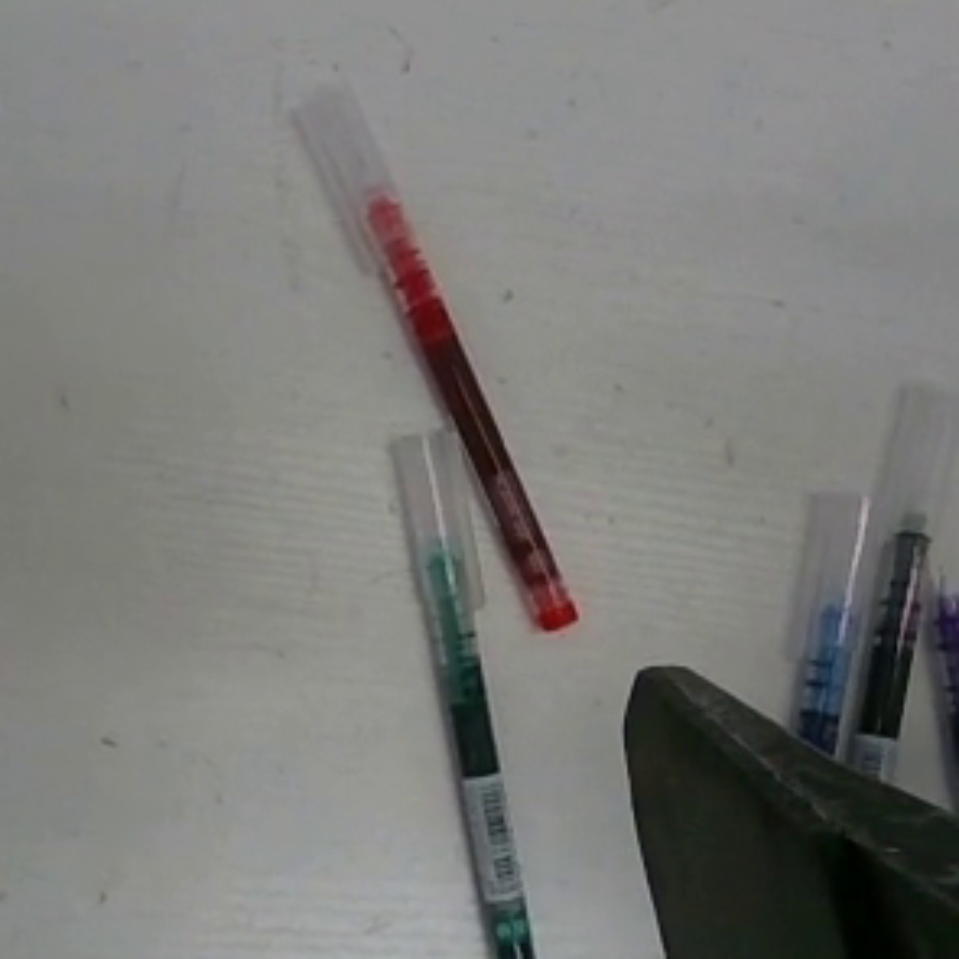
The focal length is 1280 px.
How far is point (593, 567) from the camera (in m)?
0.318
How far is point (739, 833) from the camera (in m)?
0.111
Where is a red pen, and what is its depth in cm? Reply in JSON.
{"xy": [355, 177], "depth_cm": 31.2}
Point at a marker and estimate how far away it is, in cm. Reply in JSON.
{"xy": [427, 456], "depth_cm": 30.9}
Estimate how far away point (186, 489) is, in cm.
30.6
